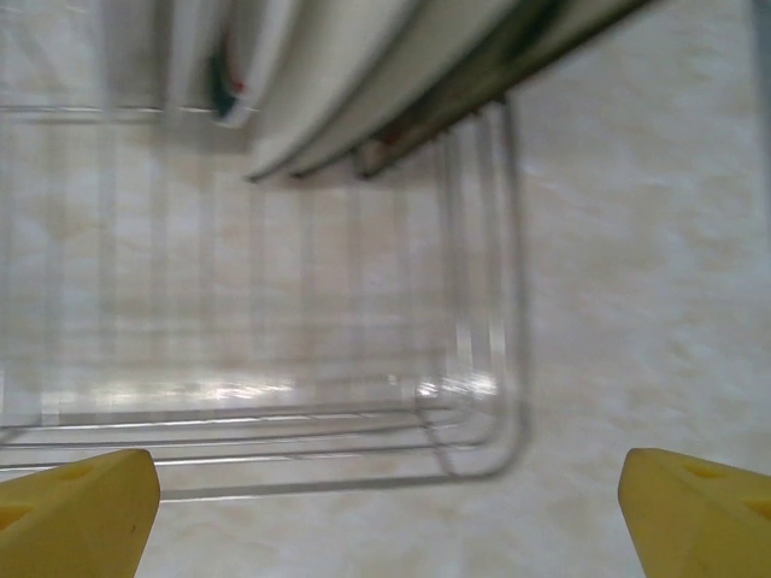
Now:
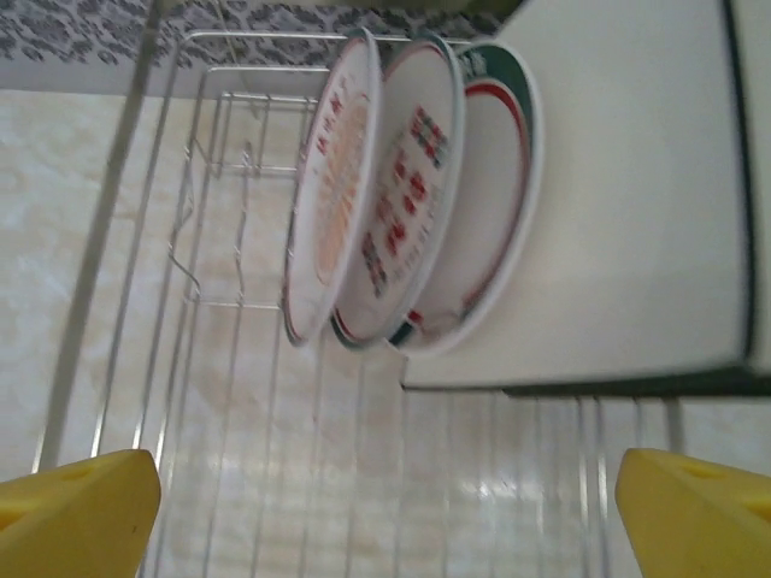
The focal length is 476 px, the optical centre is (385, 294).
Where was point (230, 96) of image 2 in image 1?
out of view
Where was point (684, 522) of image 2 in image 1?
on the gripper
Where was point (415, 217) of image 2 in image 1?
out of view
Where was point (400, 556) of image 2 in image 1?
[268, 366]
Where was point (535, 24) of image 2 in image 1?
out of view
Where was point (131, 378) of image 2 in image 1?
out of view
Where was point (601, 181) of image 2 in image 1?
out of view
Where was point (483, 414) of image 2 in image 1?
[347, 218]
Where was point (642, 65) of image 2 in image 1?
out of view
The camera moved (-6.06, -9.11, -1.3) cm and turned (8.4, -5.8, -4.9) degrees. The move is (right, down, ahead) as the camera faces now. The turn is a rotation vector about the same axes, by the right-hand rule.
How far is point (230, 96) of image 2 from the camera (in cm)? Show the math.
In image 1: out of view, so can't triangulate
Depth: about 39.4 cm
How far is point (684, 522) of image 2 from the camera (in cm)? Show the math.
In image 1: it moves with the camera, so can't triangulate
Depth: about 7.5 cm
